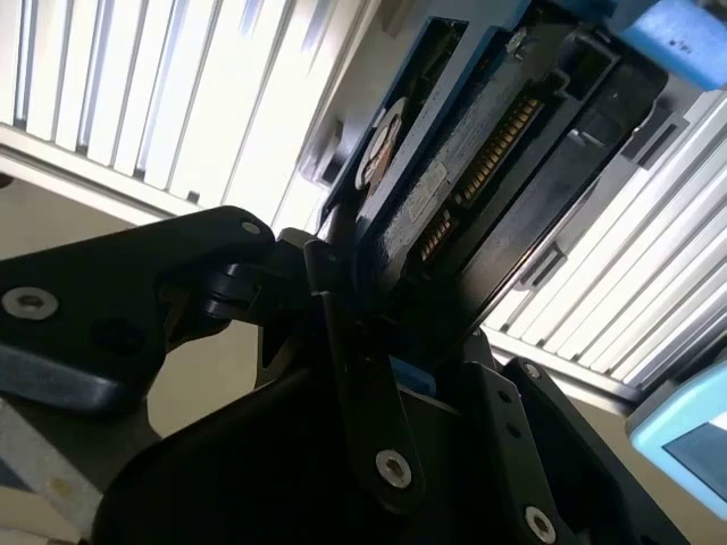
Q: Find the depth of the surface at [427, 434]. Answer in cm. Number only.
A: 8.8
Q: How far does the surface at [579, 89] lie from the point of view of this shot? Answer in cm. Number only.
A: 8.9
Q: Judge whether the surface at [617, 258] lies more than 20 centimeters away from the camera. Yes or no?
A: Yes.
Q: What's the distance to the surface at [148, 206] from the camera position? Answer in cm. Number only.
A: 34.3
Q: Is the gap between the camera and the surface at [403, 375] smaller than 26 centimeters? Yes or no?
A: Yes.
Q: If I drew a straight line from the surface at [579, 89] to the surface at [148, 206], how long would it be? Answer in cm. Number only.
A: 32.8
